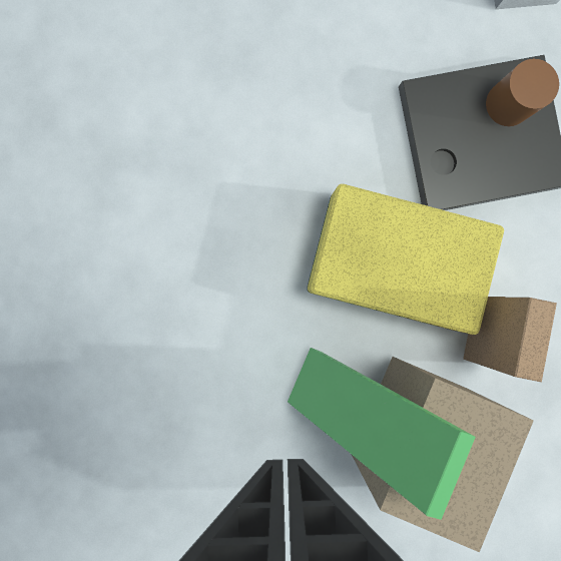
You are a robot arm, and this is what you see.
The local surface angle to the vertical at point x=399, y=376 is 0 deg.
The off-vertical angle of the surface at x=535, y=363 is 90 deg.
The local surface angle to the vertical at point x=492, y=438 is 90 deg.
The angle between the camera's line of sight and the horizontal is 88 deg.
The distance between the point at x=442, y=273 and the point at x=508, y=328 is 2 inches.
